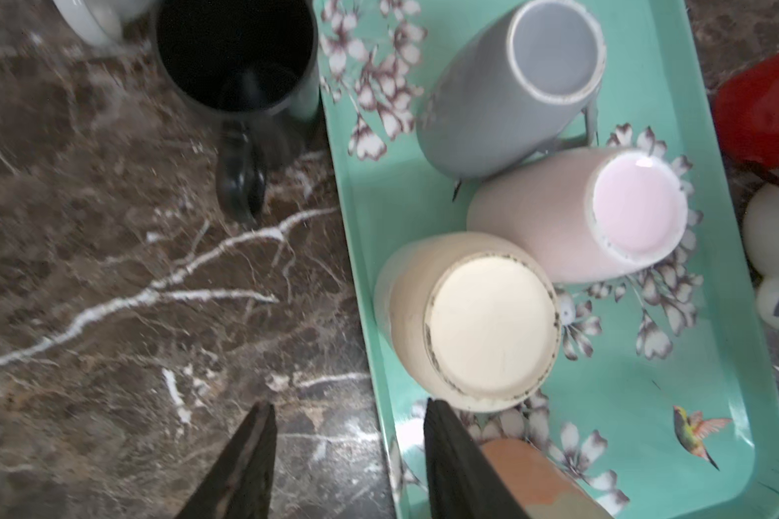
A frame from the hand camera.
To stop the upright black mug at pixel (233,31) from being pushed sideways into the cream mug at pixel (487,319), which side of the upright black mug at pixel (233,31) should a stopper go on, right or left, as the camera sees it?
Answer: Right.
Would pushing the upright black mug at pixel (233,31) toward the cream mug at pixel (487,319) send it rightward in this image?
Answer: Yes.
